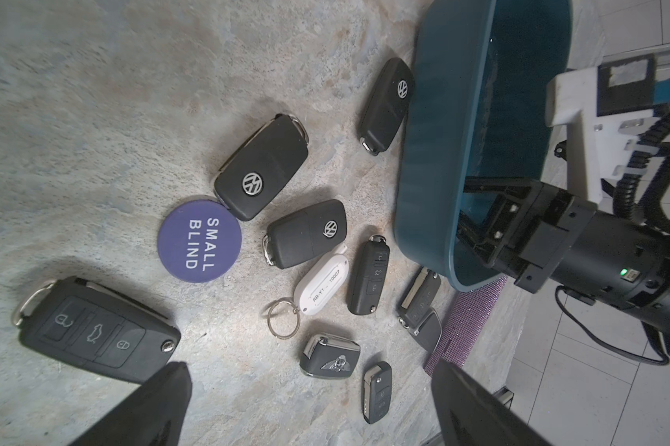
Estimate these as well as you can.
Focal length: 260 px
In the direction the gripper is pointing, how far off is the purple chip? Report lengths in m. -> 0.072
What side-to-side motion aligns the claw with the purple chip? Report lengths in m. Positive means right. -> -0.065
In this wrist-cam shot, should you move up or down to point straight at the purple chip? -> up
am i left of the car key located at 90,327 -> No
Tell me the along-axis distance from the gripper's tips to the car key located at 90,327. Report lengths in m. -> 0.026
